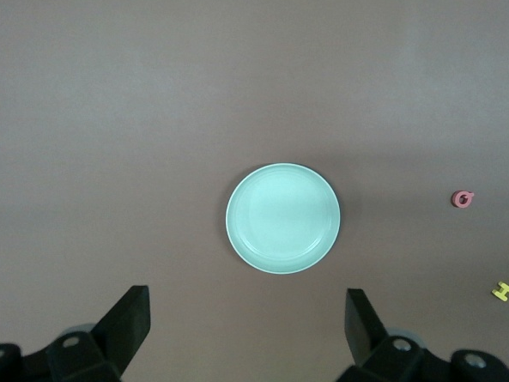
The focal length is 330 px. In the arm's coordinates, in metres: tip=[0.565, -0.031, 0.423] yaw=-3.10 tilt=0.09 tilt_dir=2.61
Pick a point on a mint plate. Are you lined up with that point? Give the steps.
Mint plate: at (282, 219)
Spot straight below the gripper: (246, 184)
Offset right in the image ≈ 0.063 m
Offset up in the image ≈ -0.069 m
Image right, in the arm's axes = (cos(yaw), sin(yaw)) = (cos(-3.10), sin(-3.10)) = (-0.999, -0.042)
Image up, in the arm's axes = (-sin(yaw), cos(yaw)) = (0.042, -0.999)
Move = offset right × image right + offset up × image up = 0.063 × (-0.999, -0.042) + (-0.069) × (0.042, -0.999) = (-0.066, 0.066) m
Goal = tip + move = (0.565, -0.031) + (-0.066, 0.066) = (0.499, 0.035) m
Length of the move = √((-0.066)² + 0.066²) = 0.093 m
Lined up (within 0.02 m)? 0.093 ≥ 0.02, so no
